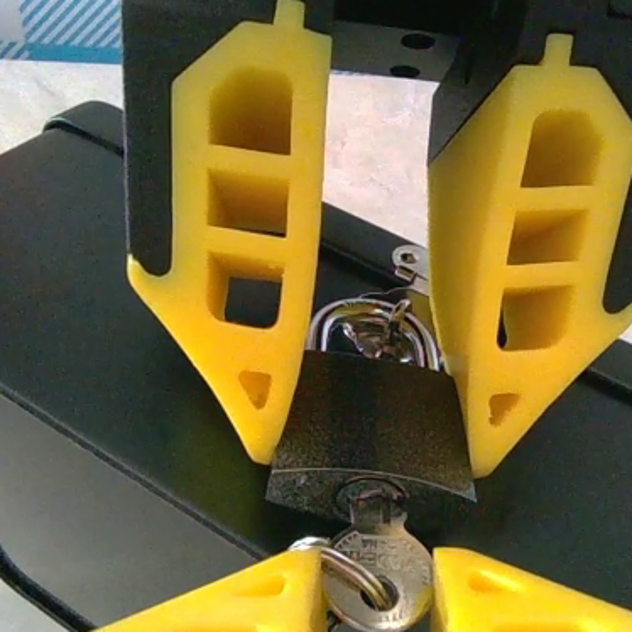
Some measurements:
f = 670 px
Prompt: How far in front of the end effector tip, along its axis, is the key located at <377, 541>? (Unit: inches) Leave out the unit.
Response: 0.2

